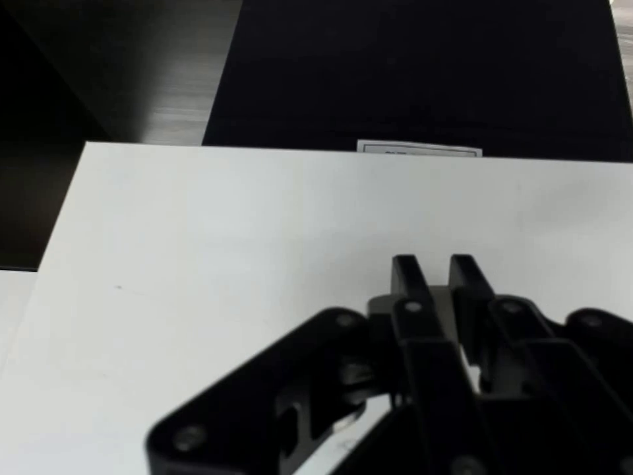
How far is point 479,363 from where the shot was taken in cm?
13.6

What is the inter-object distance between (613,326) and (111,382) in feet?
0.546

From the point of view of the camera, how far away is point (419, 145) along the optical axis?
0.343 meters

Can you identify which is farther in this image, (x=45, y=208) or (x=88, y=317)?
(x=45, y=208)

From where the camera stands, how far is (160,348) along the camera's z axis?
0.620 feet

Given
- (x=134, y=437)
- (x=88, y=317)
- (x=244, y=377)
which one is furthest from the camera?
(x=88, y=317)

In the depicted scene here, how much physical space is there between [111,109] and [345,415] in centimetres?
81.8

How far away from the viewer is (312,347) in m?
0.108

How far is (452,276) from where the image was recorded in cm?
16.3

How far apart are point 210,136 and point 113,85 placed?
48.8cm

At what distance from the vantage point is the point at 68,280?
205mm

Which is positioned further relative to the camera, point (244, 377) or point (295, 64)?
point (295, 64)

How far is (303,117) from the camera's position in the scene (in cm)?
36.2

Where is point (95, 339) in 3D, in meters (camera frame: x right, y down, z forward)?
(-0.085, 0.039, 0.192)

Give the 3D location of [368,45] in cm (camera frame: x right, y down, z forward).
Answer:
(4.2, -15.6, 39.2)

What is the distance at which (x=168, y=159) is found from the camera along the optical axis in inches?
9.06

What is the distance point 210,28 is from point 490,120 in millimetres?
428

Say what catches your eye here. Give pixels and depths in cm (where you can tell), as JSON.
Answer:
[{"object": "pale label", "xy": [419, 150]}, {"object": "drawer", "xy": [219, 243], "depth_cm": 20.9}, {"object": "black bin", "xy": [417, 72], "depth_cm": 37.7}]
